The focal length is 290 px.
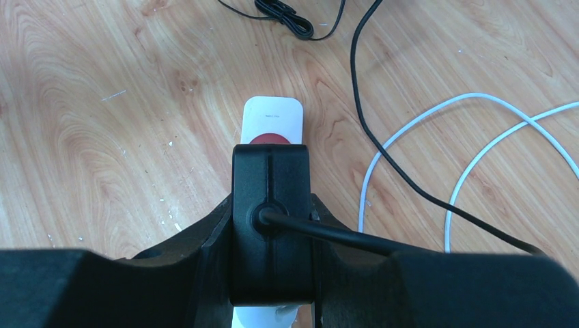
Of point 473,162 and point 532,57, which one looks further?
point 532,57

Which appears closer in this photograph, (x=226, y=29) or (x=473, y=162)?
(x=473, y=162)

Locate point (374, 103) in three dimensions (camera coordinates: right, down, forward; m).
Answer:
(0.076, -0.051, 0.254)

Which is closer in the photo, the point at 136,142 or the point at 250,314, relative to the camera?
the point at 250,314

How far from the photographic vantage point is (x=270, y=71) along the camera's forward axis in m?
0.26

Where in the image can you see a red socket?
(273,139)

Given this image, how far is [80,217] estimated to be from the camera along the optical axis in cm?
23.6

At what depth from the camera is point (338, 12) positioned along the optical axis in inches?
10.74

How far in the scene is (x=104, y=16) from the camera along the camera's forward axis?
0.907 ft

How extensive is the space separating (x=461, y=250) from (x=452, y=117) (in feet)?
0.36

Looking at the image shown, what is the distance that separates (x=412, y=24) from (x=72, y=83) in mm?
314

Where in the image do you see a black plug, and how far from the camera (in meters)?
(272, 178), 0.111 meters

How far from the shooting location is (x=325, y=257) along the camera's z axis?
79 mm

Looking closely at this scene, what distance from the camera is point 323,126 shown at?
250 mm

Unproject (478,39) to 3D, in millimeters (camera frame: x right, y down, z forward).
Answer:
(175, -112, 265)

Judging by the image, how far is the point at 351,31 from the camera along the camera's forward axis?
10.59 inches

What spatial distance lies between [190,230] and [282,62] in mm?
203

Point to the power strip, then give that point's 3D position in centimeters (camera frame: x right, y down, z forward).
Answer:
(273, 117), at (-1.0, -3.3, 22.1)

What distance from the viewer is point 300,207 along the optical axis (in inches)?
4.31

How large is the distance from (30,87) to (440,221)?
372 millimetres
